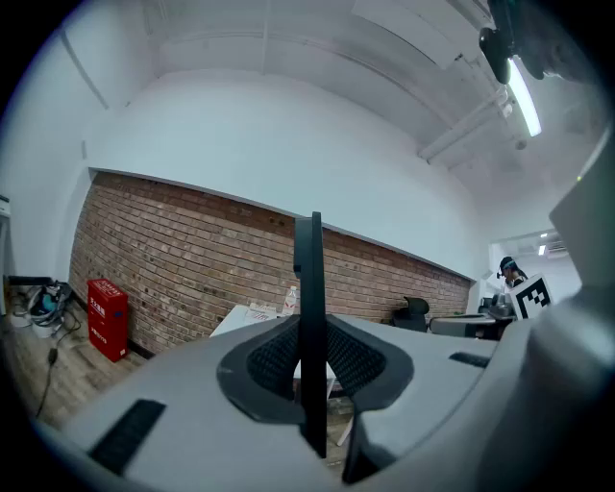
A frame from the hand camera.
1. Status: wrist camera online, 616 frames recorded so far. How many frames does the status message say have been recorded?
The status message says 616 frames have been recorded.
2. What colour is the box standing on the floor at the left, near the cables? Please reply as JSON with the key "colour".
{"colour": "red"}
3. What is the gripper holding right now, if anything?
Nothing, it seems.
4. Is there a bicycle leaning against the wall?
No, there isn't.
5. Please give distance of the spot @ (308, 317) from the point at (400, 130). Tell me briefly.
About 2461 mm apart.
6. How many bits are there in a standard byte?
Eight bits.
